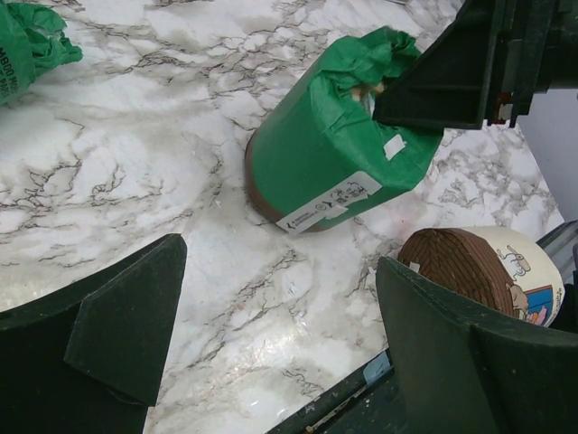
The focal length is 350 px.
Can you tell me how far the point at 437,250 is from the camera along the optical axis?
0.31m

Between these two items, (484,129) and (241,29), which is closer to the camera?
(241,29)

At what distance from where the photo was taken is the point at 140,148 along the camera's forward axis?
0.872 ft

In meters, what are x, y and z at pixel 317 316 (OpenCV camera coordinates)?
(0.022, 0.082, 0.303)

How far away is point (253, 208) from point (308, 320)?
0.10m

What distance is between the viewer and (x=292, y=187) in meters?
0.25

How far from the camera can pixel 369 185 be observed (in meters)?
0.22

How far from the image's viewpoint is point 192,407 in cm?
23.3

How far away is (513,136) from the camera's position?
2.027 feet

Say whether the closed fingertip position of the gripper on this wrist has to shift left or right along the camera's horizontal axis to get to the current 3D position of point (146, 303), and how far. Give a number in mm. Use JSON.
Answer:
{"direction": "left", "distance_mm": 36}

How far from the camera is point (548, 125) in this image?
0.62 meters

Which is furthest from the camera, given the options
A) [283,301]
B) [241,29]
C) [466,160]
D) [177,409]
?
[466,160]

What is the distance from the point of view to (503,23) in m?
0.19

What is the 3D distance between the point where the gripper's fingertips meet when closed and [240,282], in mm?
135

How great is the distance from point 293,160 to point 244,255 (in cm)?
9.3

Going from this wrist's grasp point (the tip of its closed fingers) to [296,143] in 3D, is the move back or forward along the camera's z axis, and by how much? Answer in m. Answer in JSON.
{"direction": "forward", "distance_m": 0.075}

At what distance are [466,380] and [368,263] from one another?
0.27 m

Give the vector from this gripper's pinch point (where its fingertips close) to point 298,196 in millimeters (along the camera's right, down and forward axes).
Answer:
(11, -36, 105)

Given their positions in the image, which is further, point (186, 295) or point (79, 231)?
point (186, 295)

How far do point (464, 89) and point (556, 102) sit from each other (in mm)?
538

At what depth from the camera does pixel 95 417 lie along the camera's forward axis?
76 millimetres

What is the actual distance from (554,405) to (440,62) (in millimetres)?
214

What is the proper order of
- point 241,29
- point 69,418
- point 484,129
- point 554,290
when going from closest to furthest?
point 69,418 < point 554,290 < point 241,29 < point 484,129

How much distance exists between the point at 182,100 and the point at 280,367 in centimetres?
23.1

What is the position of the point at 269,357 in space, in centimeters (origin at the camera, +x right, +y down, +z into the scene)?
(-1.7, 10.5, 27.1)

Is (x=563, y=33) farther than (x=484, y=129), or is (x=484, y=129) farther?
(x=484, y=129)

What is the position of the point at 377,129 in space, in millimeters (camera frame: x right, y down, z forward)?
(55, -58, 223)
